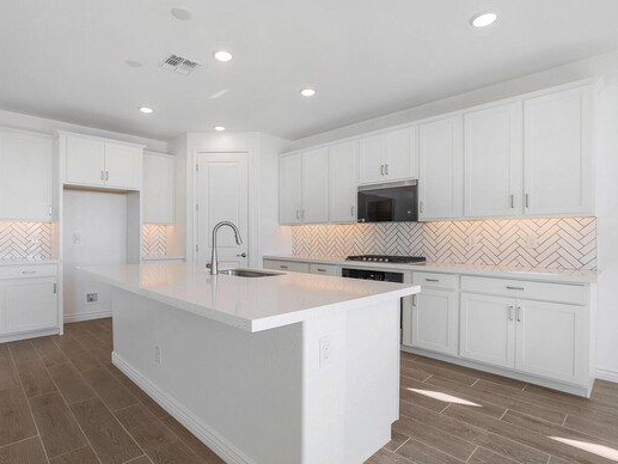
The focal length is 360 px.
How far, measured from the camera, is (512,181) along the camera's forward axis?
320 centimetres

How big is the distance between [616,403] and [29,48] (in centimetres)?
495

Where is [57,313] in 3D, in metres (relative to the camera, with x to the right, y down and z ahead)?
(-2.89, 0.94, 3.90)

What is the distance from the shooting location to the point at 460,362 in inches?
128

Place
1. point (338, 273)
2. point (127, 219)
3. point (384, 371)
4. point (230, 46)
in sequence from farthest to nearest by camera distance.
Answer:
point (127, 219)
point (338, 273)
point (230, 46)
point (384, 371)

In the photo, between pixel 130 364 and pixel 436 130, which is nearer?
pixel 130 364

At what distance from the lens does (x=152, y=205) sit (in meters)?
4.96

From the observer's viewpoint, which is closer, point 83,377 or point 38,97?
point 83,377

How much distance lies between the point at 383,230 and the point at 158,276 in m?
2.86

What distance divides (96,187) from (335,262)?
308cm

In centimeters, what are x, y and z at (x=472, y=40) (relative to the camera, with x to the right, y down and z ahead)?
(117, -139, 274)

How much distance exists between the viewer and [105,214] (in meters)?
4.81

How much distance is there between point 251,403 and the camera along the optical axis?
170cm

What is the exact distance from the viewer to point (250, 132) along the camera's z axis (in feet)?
16.3

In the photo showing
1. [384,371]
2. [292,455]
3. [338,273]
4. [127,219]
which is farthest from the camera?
[127,219]

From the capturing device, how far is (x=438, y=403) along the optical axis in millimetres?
2499

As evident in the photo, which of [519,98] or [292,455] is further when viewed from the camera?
[519,98]

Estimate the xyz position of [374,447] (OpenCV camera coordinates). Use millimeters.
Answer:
(340, 1137, 1895)

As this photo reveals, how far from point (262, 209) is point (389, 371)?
3331 millimetres

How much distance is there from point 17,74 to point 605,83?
4.93 meters

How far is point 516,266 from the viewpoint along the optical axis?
3401mm

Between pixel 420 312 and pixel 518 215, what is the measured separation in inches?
46.1

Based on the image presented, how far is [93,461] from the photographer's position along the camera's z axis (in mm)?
1722
